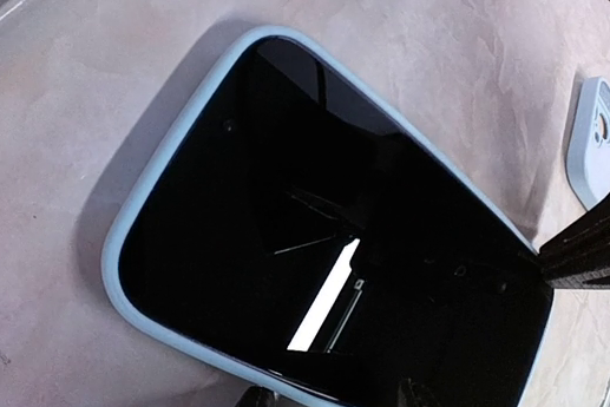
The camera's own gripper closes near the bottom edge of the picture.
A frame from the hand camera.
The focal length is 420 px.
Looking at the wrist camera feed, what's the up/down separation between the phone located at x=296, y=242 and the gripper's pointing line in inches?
I'd say 1.4 inches up.
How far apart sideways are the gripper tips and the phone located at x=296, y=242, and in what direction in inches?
Around 0.3 inches left.
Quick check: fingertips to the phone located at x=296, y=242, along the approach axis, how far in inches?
0.7 inches along the approach axis.
